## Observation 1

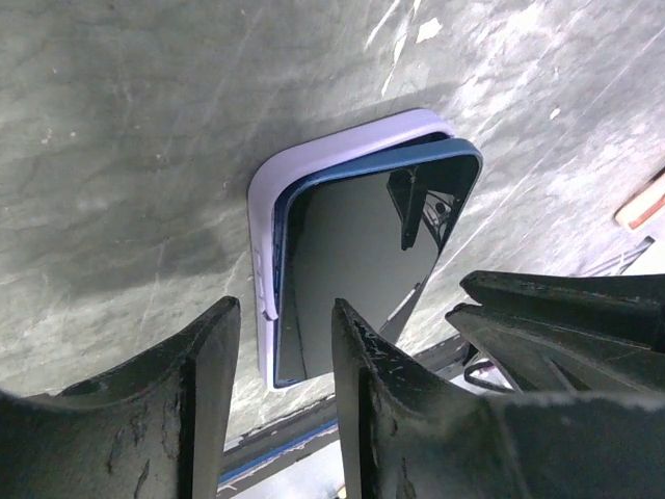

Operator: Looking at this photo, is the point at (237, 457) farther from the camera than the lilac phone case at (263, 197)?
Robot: Yes
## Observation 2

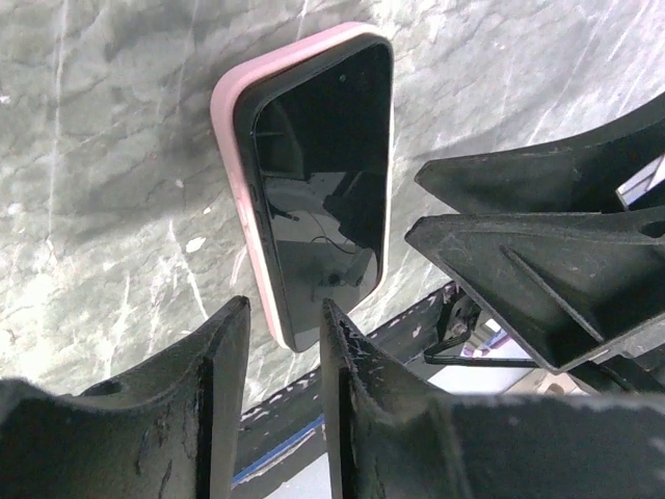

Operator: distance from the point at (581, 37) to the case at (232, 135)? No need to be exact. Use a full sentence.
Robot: Measured point to point, the point at (581, 37) and the case at (232, 135) are 26 cm apart.
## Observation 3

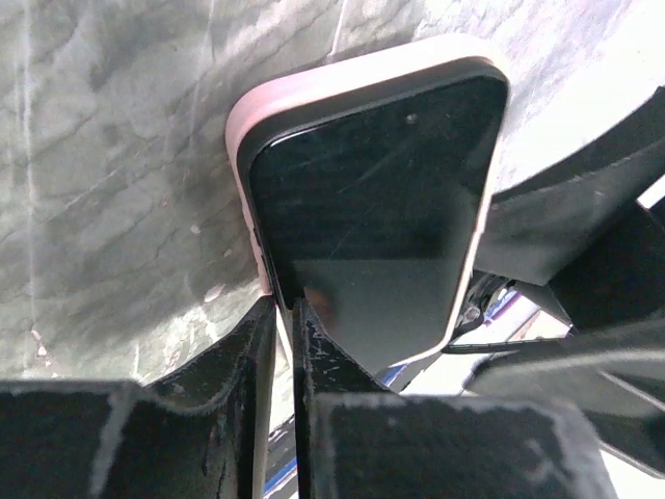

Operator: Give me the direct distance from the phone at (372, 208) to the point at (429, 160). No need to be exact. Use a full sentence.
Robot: The phone at (372, 208) and the point at (429, 160) sit about 2 cm from each other.
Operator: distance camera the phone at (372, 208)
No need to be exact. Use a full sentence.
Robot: In camera coordinates, the phone at (372, 208) has a depth of 13 cm.
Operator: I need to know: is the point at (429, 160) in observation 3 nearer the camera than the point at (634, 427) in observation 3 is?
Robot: Yes
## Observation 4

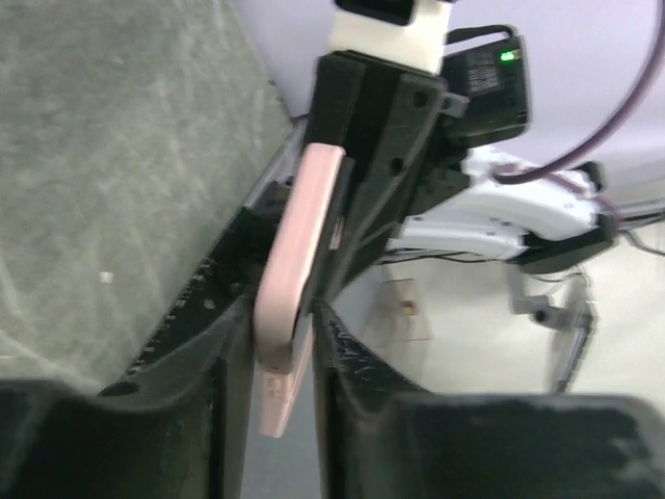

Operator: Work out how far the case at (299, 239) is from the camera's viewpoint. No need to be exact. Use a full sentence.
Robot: The z-distance from the camera to the case at (299, 239) is 13 cm.
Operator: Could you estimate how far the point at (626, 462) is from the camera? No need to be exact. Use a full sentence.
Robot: The point at (626, 462) appears at a camera distance of 3 cm.
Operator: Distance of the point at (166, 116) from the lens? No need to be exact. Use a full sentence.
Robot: The estimated depth of the point at (166, 116) from the camera is 48 cm.
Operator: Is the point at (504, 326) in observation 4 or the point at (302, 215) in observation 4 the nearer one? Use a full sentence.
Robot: Of the point at (302, 215) in observation 4 and the point at (504, 326) in observation 4, the one nearer the lens is the point at (302, 215) in observation 4.
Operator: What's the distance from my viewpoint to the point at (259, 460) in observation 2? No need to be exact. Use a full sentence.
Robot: Looking through the camera, the point at (259, 460) in observation 2 is about 31 cm away.
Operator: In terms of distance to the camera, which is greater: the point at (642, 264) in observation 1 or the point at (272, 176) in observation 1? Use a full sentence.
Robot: Depth comparison of the point at (642, 264) in observation 1 and the point at (272, 176) in observation 1: the farther is the point at (642, 264) in observation 1.
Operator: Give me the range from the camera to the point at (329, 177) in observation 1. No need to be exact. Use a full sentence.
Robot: The camera sees the point at (329, 177) in observation 1 at a depth of 13 cm.
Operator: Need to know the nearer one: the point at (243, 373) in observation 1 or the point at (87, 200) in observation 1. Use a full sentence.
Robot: Checking the point at (243, 373) in observation 1 against the point at (87, 200) in observation 1, the one with less depth is the point at (87, 200) in observation 1.
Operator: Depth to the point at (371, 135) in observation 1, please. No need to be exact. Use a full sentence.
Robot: In camera coordinates, the point at (371, 135) in observation 1 has a depth of 14 cm.
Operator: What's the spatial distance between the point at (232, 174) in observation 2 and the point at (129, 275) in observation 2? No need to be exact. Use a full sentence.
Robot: The 3D distance between the point at (232, 174) in observation 2 and the point at (129, 275) in observation 2 comes to 6 cm.
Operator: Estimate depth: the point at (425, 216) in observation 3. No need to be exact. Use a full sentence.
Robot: The point at (425, 216) in observation 3 sits 14 cm from the camera.
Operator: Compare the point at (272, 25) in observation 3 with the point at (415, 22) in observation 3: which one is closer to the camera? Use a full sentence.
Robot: Comparing the point at (272, 25) in observation 3 with the point at (415, 22) in observation 3, the nearer to the camera is the point at (272, 25) in observation 3.
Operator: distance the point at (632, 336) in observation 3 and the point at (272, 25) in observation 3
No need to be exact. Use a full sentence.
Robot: Measured in 3D, the distance from the point at (632, 336) in observation 3 to the point at (272, 25) in observation 3 is 12 cm.
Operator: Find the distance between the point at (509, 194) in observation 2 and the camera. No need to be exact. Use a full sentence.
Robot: The z-distance from the camera to the point at (509, 194) in observation 2 is 22 cm.
